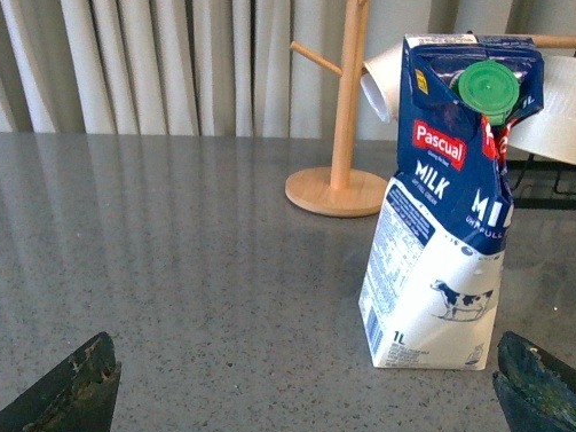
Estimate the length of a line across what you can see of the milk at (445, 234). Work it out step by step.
Physical size ≈ 19.6 cm
Endpoints: (423, 368), (479, 37)
Apparent size = √((479 − 423)² + (368 − 37)²) = 336 px
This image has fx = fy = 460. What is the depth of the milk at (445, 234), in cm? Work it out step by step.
Depth = focal length × physical size / apparent size = 460 × 19.6 / 336 = 26.8 cm
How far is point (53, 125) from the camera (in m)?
0.762
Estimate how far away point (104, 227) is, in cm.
46.8
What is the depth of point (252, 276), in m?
0.393
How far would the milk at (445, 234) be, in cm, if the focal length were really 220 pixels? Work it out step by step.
Depth = focal length × physical size / apparent size = 220 × 19.6 / 336 = 12.8 cm
